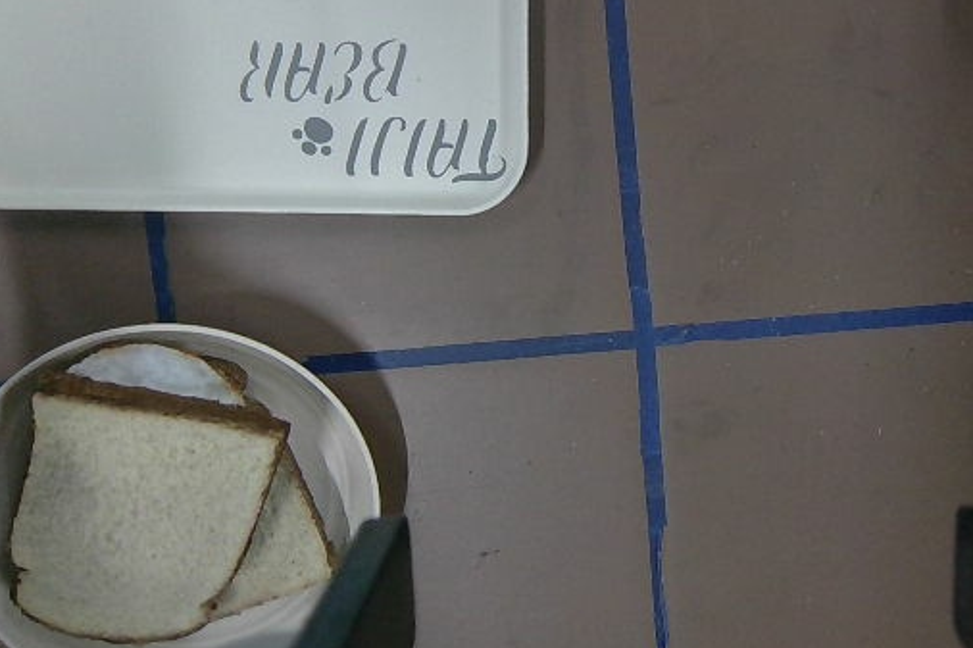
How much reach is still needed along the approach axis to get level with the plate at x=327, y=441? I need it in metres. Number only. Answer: 0.301
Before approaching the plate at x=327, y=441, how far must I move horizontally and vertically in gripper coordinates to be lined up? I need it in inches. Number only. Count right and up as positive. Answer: -6.4, -3.9
